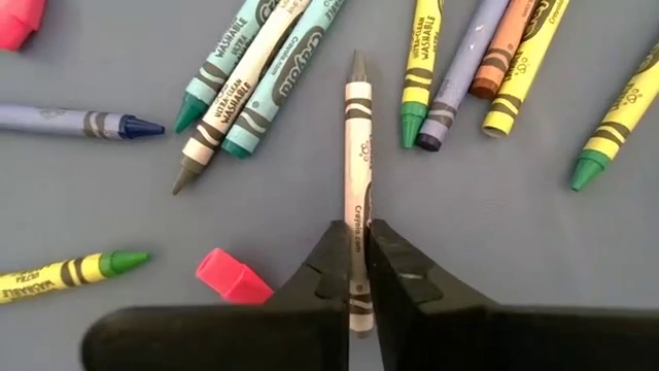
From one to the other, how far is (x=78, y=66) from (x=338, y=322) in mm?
121

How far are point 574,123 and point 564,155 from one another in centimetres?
1.1

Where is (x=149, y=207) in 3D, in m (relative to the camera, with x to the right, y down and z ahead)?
(-0.057, 0.008, 0.107)

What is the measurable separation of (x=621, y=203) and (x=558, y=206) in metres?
0.02

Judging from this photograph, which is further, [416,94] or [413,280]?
[416,94]

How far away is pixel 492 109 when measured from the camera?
0.11 m

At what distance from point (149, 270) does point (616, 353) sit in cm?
11.3

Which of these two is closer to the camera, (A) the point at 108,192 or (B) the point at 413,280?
(B) the point at 413,280

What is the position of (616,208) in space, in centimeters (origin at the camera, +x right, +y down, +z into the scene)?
(9.6, 0.9, 11.1)

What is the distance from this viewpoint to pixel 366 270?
102 mm

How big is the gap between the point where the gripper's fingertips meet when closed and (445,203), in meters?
0.03

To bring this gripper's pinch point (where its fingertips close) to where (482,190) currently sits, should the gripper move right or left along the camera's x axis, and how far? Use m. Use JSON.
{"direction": "right", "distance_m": 0.040}

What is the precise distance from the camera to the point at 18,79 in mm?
107

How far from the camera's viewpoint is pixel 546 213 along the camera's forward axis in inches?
4.35

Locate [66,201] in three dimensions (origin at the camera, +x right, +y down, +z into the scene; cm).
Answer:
(-8.4, 0.6, 10.6)

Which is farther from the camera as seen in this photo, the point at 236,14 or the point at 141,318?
the point at 236,14

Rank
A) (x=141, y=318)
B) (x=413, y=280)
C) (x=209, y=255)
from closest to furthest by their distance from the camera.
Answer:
(x=141, y=318)
(x=413, y=280)
(x=209, y=255)

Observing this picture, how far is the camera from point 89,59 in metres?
0.11

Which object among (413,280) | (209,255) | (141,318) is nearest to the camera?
(141,318)

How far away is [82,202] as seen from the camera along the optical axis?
0.11 meters

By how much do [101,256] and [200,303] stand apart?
33 mm

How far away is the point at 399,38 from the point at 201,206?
8.4 cm

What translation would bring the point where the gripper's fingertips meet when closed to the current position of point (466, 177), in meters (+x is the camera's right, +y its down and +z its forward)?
(0.035, -0.020, 0.001)

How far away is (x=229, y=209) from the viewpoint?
108 mm

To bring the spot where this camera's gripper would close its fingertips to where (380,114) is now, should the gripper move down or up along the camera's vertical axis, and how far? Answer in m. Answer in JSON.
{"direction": "up", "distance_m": 0.041}

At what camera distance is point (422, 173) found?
0.360 ft

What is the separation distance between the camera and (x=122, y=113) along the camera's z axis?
0.353 feet
